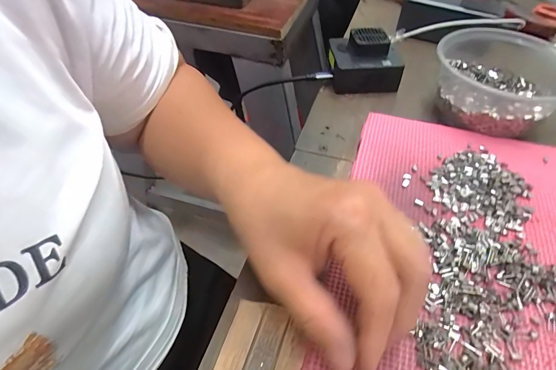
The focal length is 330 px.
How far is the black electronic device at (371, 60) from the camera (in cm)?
39.3
